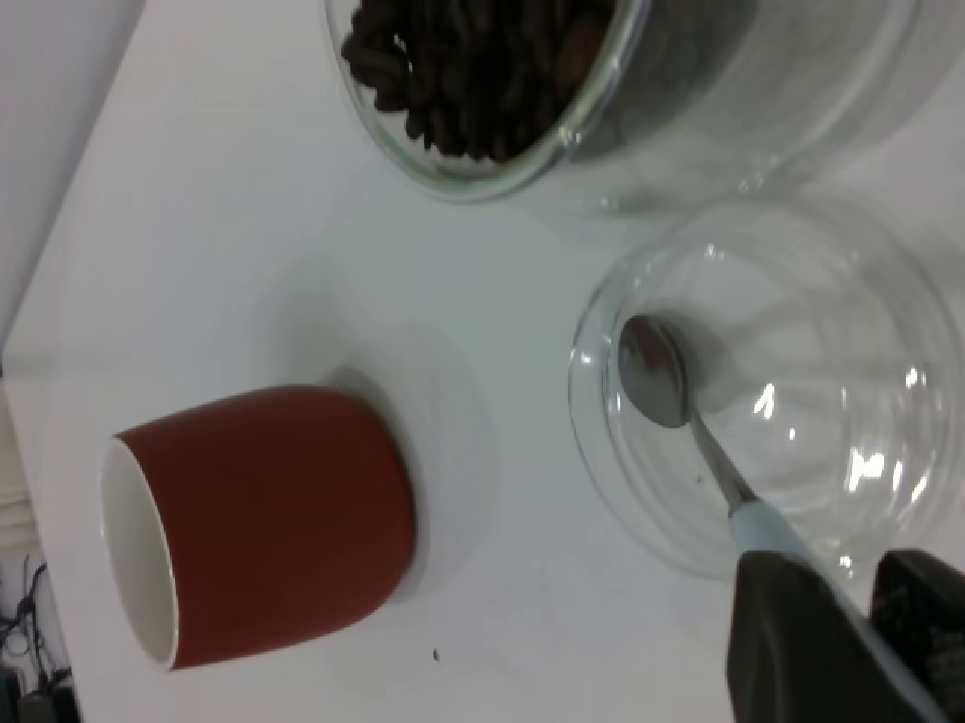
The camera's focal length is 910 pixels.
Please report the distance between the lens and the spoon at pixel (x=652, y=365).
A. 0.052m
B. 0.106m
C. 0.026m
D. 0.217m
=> D
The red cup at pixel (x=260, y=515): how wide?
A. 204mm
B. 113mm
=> B
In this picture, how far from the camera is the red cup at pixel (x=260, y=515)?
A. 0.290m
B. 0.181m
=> A
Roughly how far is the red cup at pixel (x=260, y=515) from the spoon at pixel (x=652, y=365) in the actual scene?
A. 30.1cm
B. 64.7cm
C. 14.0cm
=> C
